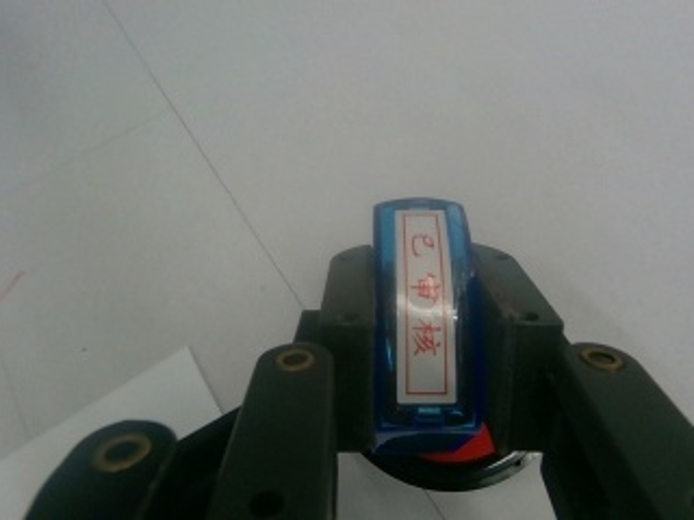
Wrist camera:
Q1. Can you tell how far pixel (601, 330) is from the camera in metres? Leave out the unit.
A1. 0.144

Q2. Can you tell how far pixel (14, 200) is from the camera in metres? Leave out the unit.
A2. 0.190

Q3. Can you tell how far pixel (20, 232) is from the camera in metres? Leave out the unit.
A3. 0.184

Q4. Can you tell how far pixel (601, 321) is from the camera in metres? Leave out the unit.
A4. 0.145

Q5. Can you tell how far pixel (183, 237) is from the camera in metres? Leave out the unit.
A5. 0.175

